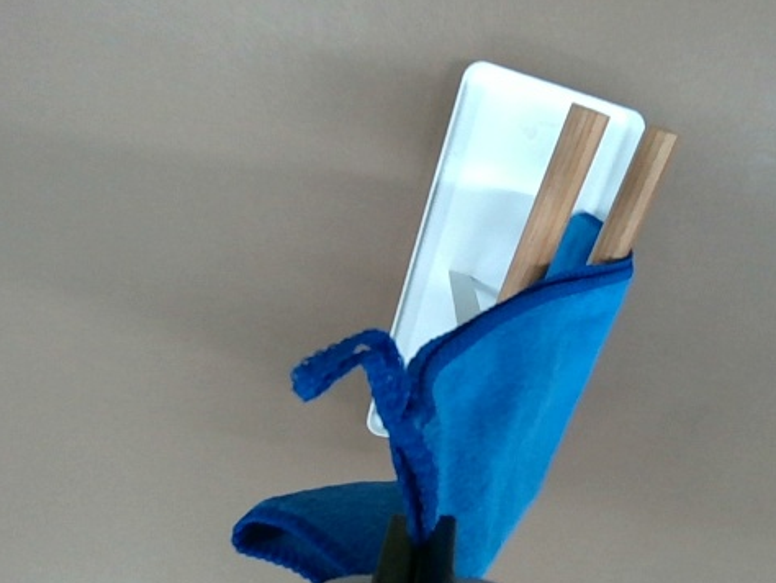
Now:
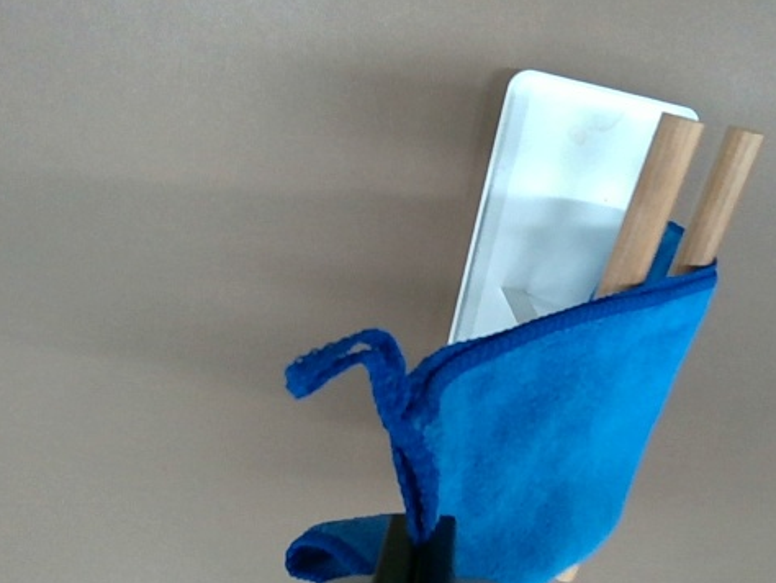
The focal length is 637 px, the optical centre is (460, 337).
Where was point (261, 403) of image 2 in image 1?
[213, 362]
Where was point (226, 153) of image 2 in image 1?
[193, 118]
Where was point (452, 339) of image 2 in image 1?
[403, 319]
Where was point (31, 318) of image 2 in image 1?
out of view
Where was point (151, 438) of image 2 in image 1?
[106, 386]
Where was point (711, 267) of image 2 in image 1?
[628, 259]
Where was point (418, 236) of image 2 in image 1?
[371, 214]
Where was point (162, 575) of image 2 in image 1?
[110, 522]
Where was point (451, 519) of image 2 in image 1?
on the gripper
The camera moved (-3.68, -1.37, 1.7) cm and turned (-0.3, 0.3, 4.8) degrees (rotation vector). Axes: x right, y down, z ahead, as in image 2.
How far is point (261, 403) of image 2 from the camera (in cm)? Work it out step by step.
In image 1: (213, 362)
Lens distortion: small
With the camera's turn undone = (213, 362) rotated by (0.3, -0.3, -4.8) degrees = (212, 379)
Parallax in x = 212 − 261 = -49 px
Pixels from centre = 212 − 460 = -248 px
Depth = (focal length × move right − pixels from centre × move ahead) ÷ parallax = (637 × (-3.68) − (-248) × 1.7) ÷ (-49) = (-2344.16 − (-421.6)) ÷ (-49) = -1922.56 ÷ (-49) = 39.2 cm
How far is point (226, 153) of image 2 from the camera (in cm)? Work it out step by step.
In image 1: (193, 118)
Lens distortion: small
With the camera's turn undone = (193, 118) rotated by (0.3, -0.3, -4.8) degrees = (171, 137)
Parallax in x = 171 − 226 = -55 px
Pixels from centre = 171 − 460 = -289 px
Depth = (focal length × move right − pixels from centre × move ahead) ÷ parallax = (637 × (-3.68) − (-289) × 1.7) ÷ (-55) = (-2344.16 − (-491.3)) ÷ (-55) = -1852.86 ÷ (-55) = 33.7 cm
